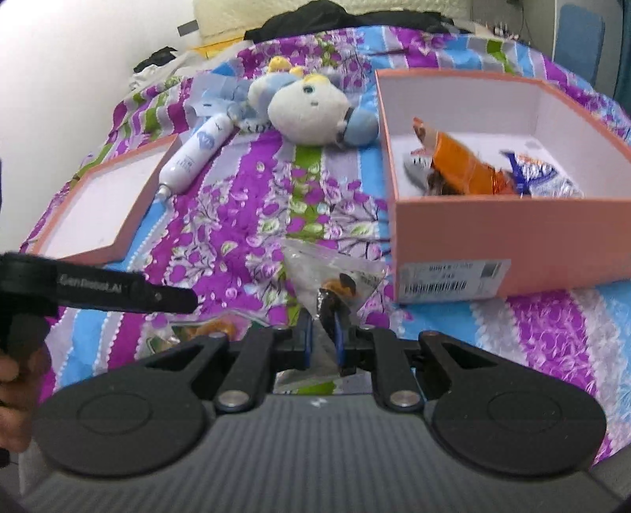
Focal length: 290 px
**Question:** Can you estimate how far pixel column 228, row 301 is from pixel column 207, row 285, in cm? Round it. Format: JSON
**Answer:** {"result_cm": 4}

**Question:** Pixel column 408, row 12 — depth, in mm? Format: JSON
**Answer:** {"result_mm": 774}

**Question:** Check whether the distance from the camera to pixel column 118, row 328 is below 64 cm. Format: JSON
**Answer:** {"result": true}

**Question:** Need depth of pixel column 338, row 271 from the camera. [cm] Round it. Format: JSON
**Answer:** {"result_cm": 15}

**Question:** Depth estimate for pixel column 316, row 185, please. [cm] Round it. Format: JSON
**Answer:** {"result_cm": 39}

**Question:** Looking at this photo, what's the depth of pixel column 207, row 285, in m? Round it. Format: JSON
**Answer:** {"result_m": 0.31}

